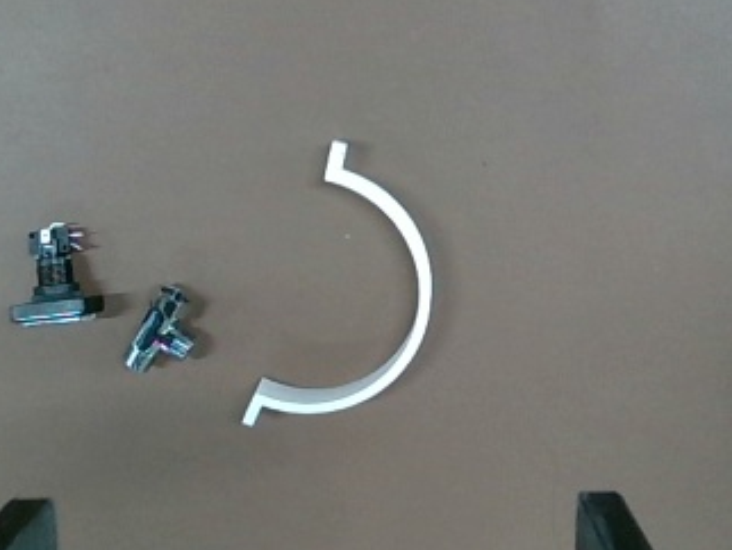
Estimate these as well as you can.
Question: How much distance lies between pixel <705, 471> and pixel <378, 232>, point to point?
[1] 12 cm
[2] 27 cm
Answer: [2]

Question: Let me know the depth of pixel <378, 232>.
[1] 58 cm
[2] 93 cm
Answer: [1]

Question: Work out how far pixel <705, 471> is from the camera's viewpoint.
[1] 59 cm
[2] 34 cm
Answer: [1]

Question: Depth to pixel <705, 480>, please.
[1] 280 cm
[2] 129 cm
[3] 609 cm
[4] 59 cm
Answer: [4]

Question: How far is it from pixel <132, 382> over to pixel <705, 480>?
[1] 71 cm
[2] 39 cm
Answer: [2]

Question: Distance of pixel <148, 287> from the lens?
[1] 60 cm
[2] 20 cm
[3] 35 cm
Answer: [1]

